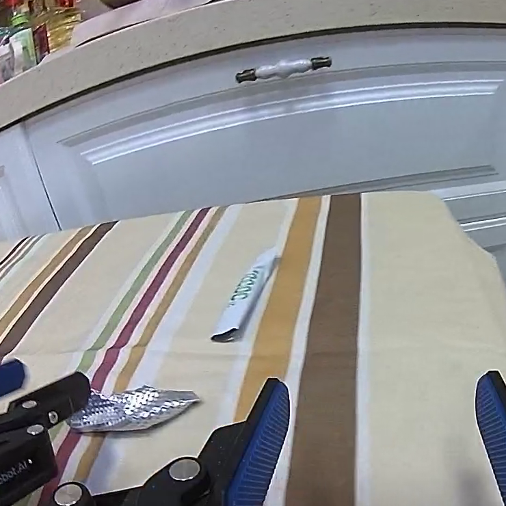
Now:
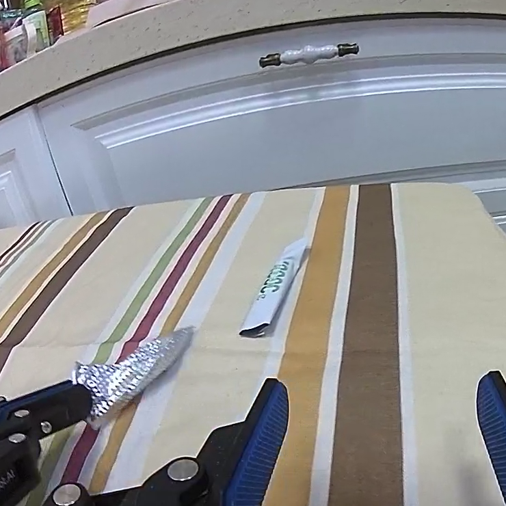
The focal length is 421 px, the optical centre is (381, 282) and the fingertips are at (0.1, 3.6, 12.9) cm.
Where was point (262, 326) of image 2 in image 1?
[231, 331]
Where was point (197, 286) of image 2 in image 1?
[175, 295]
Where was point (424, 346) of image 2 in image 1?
[383, 347]
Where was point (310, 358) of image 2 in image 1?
[276, 360]
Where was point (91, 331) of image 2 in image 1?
[76, 340]
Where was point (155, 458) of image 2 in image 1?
[136, 461]
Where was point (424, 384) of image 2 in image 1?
[382, 384]
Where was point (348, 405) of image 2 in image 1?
[309, 404]
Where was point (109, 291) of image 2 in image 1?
[94, 301]
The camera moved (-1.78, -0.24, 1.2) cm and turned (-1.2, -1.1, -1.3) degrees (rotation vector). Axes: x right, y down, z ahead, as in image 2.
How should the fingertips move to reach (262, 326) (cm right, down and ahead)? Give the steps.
Same point in image 1: (231, 331)
Lens distortion: too large to triangulate
Depth by eye ≈ 23.2 cm
Right of the camera ≈ -6.8 cm
Down from the camera ≈ 2.5 cm
From the fingertips = (right, down, depth) − fingertips = (-6.8, 2.5, 23.2) − (0.1, 3.6, 12.9) = (-6.9, -1.1, 10.3) cm
Between the fingers? no
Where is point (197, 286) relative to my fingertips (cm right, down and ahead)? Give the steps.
Same point in image 1: (175, 295)
Lens distortion: too large to triangulate
Depth by eye ≈ 27.6 cm
Right of the camera ≈ -12.9 cm
Down from the camera ≈ 0.3 cm
From the fingertips = (right, down, depth) − fingertips = (-12.9, 0.3, 27.6) − (0.1, 3.6, 12.9) = (-13.0, -3.3, 14.7) cm
Between the fingers? no
